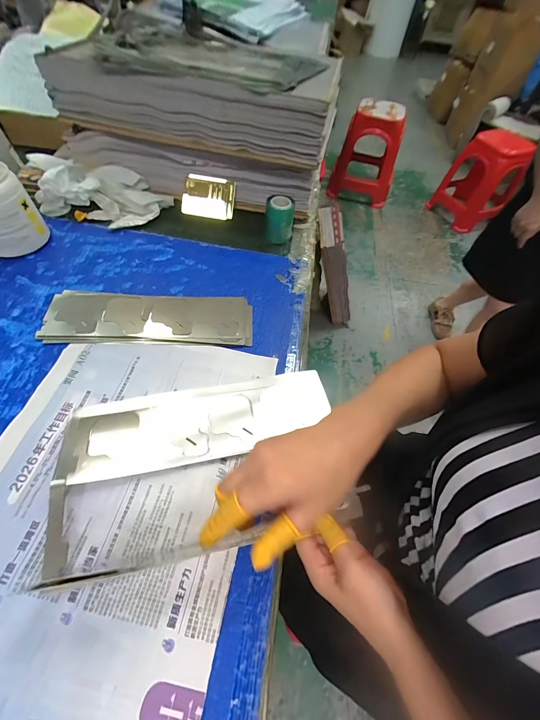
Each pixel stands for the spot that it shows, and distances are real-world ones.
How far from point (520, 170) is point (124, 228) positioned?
7.718ft

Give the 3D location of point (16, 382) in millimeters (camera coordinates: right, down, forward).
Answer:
(-306, 27, 355)

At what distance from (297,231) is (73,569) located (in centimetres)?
57.6

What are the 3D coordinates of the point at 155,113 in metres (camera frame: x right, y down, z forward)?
(-0.183, -0.394, 0.470)

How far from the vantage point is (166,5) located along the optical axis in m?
0.54

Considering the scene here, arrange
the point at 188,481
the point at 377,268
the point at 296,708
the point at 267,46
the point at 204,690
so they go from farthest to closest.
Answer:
the point at 377,268 > the point at 296,708 > the point at 267,46 > the point at 188,481 > the point at 204,690

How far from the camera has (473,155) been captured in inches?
70.03

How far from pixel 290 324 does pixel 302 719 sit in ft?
3.37

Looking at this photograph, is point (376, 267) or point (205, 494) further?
point (376, 267)

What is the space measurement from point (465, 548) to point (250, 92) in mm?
593

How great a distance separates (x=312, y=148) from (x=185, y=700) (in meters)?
0.65

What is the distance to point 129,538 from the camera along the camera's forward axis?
0.28 metres

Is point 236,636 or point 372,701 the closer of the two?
point 236,636

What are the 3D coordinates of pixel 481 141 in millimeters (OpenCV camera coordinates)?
(1225, -1267, 1706)

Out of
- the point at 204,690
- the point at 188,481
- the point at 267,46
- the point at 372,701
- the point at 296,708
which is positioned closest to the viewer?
the point at 204,690

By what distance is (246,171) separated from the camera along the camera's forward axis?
524mm

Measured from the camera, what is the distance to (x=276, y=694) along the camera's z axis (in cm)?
77.1

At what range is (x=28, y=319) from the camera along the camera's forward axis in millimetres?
406

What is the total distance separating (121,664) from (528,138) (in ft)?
8.40

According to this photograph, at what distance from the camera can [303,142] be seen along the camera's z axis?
0.46 m

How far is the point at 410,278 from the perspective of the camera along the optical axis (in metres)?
1.66

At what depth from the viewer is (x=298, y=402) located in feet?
1.23
